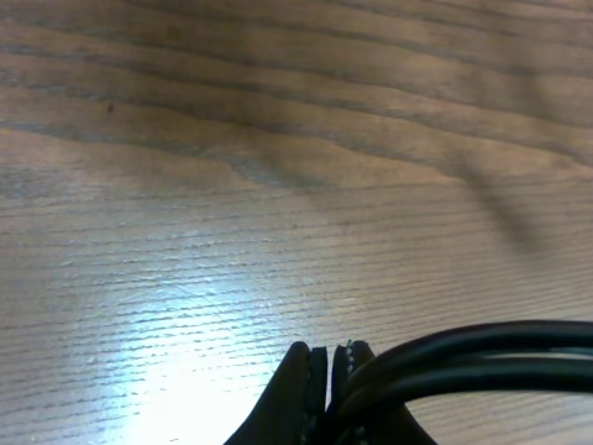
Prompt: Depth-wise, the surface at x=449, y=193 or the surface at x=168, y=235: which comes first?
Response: The closer one is the surface at x=168, y=235.

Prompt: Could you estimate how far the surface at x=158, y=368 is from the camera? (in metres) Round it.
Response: It's roughly 0.17 m from the lens.

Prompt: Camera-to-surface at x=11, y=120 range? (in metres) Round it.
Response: 0.14 m, roughly.

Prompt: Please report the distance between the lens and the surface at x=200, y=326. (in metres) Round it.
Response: I'd say 0.17 m.

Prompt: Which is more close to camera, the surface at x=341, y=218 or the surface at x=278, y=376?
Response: I'd say the surface at x=278, y=376.

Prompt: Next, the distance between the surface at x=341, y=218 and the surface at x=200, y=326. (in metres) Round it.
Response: Around 0.08 m, point to point.

